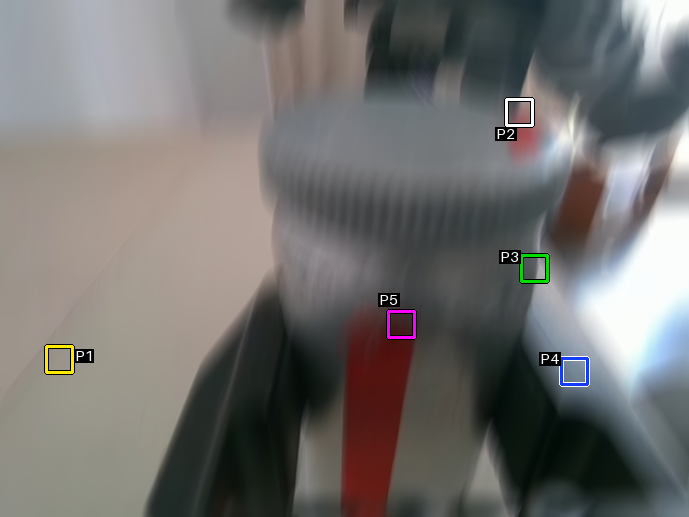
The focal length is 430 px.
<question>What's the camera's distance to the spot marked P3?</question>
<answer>~64 millimetres</answer>
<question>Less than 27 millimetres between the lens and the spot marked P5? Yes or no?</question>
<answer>no</answer>
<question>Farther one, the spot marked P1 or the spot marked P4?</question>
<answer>the spot marked P1</answer>
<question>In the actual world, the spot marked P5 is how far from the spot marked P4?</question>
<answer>~29 millimetres</answer>
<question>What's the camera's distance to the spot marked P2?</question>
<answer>~71 millimetres</answer>
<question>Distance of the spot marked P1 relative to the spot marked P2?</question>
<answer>~335 millimetres</answer>
